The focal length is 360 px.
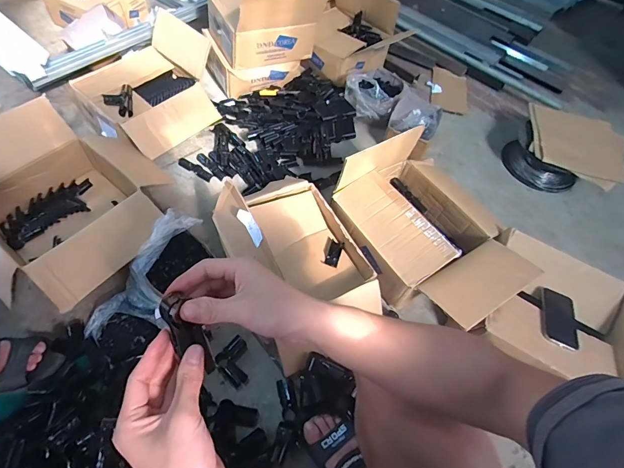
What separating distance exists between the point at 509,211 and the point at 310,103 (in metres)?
0.74

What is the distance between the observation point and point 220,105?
4.115ft

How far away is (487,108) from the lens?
144.0 centimetres

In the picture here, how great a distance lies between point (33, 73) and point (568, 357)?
5.287 ft

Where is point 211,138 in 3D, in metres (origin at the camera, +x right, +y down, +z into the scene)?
(-0.345, -0.327, 1.188)

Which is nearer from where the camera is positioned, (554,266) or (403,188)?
(554,266)

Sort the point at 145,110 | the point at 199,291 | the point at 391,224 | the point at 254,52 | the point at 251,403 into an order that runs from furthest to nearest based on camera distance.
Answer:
the point at 254,52
the point at 145,110
the point at 391,224
the point at 251,403
the point at 199,291

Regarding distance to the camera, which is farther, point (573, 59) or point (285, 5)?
point (573, 59)

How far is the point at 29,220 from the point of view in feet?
2.97

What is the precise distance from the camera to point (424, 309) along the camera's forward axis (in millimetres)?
951

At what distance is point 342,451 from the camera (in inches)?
27.55

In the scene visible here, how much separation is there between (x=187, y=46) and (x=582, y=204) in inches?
55.28

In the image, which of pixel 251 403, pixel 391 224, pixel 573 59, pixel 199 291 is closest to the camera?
pixel 199 291

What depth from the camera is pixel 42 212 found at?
92.6 cm

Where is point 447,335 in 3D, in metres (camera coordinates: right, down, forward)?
(0.140, 0.105, 0.399)

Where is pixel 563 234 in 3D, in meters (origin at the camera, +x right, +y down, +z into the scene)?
(0.779, -0.003, 1.195)

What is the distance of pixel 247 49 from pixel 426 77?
29.54 inches

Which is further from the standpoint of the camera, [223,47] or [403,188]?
[223,47]

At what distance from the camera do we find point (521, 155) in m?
1.23

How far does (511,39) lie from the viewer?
5.432 ft

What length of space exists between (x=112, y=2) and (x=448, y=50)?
1401 millimetres

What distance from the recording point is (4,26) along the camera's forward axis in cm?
106.9

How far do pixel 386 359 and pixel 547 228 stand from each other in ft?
3.48
